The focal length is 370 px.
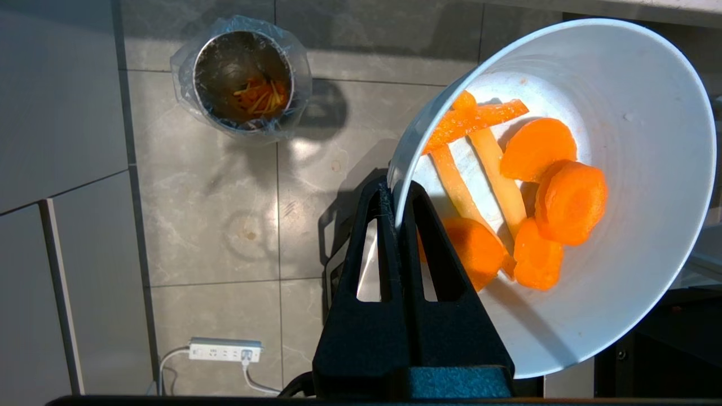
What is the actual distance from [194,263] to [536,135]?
1.09 metres

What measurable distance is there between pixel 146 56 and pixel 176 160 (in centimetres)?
26.3

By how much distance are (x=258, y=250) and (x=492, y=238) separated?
102.5 centimetres

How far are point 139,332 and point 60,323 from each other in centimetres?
35.2

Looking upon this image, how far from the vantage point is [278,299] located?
114.3 centimetres

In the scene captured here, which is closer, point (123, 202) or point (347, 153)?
point (123, 202)

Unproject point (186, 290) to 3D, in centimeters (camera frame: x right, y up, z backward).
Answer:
(-52.2, -24.2, -107.3)

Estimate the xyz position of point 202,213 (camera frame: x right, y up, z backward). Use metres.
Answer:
(-0.454, -0.017, -1.027)

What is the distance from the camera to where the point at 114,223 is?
802 mm

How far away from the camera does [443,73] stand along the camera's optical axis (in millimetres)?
1074

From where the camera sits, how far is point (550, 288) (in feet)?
0.49

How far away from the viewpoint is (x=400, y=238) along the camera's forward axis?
0.10 meters

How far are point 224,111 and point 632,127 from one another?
0.78 meters

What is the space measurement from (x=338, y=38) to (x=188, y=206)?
62.0 cm

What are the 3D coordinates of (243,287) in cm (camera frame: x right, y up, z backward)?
(-36.3, -24.1, -110.9)

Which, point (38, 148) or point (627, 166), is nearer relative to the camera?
point (627, 166)

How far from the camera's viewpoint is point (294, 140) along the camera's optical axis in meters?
1.03

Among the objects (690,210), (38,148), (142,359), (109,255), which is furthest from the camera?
(142,359)

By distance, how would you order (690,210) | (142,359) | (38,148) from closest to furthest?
(690,210)
(38,148)
(142,359)

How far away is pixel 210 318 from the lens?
3.647ft

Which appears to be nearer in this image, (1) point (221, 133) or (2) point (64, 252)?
(2) point (64, 252)

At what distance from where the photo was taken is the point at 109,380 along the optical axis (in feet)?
2.51

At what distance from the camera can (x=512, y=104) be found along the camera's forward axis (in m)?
0.13
